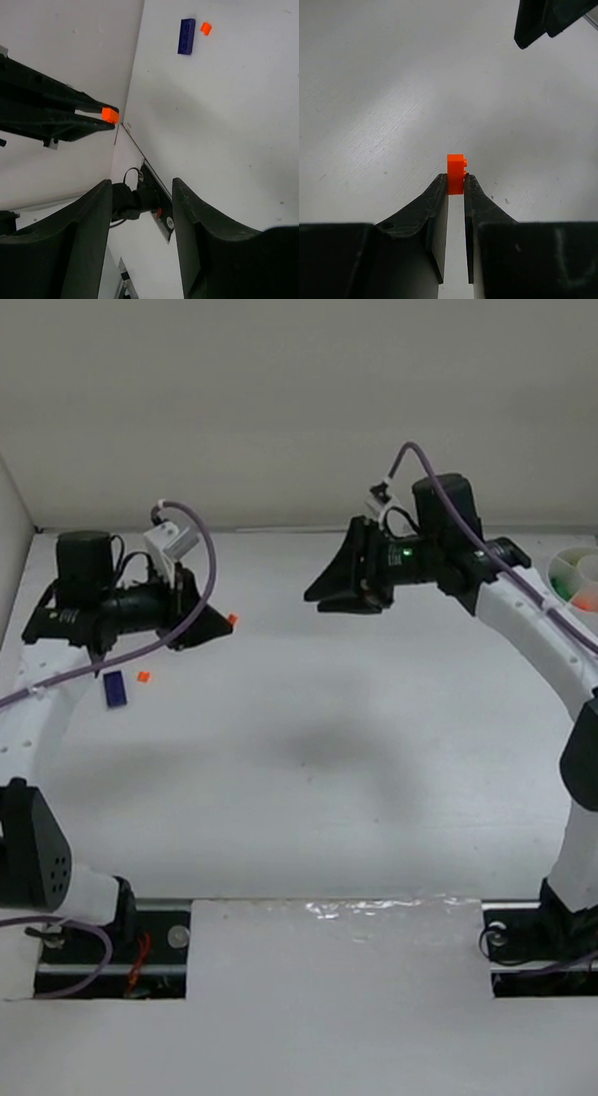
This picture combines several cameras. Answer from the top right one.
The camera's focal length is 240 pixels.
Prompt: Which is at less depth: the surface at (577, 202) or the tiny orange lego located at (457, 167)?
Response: The tiny orange lego located at (457, 167).

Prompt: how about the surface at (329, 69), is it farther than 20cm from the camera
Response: Yes.

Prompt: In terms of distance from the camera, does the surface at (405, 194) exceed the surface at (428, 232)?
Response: Yes.

